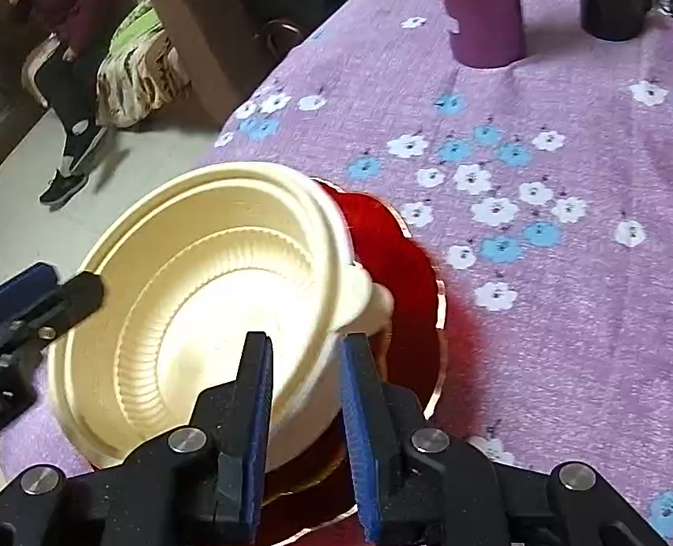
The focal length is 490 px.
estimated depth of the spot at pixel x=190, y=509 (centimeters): 6.8
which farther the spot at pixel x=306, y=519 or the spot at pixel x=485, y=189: spot at pixel x=485, y=189
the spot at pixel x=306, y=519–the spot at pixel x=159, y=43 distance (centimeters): 164.5
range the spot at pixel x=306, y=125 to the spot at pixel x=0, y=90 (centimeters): 296.3
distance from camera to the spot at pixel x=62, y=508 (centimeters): 6.0
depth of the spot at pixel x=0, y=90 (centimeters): 229.5
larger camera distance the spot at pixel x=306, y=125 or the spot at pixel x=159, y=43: spot at pixel x=159, y=43
